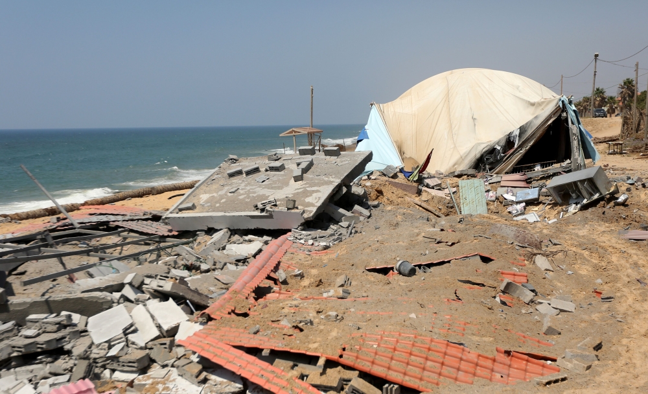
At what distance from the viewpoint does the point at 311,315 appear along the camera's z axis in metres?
5.07

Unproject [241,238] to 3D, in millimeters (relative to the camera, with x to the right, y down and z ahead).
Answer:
(-1884, 953, 8789)

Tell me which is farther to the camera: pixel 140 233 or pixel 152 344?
pixel 140 233

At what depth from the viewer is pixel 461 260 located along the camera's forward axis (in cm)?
695

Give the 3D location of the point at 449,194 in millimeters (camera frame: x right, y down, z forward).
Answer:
(4326, -78, 13297)

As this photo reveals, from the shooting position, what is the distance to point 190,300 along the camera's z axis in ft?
17.9

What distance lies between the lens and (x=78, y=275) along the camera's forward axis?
6.43 meters

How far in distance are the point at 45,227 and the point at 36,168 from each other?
39389 mm

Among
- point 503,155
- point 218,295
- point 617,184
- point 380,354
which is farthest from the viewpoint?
point 503,155

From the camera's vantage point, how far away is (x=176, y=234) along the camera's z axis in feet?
31.2

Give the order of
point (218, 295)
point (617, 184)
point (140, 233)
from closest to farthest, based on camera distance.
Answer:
1. point (218, 295)
2. point (140, 233)
3. point (617, 184)

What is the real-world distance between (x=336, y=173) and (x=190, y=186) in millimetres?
12424

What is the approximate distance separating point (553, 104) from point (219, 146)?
6693cm

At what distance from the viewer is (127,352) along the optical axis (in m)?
4.43

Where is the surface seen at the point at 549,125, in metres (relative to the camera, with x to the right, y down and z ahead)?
(8.40, -2.66, 14.34)

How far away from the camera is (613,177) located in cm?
1230

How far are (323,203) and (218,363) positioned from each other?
212 inches

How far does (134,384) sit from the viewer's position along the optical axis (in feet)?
13.4

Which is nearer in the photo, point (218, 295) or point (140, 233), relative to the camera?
point (218, 295)

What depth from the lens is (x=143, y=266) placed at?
6586 millimetres

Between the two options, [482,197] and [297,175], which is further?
[482,197]

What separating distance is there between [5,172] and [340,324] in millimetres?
44355

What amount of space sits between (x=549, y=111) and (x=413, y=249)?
394 inches
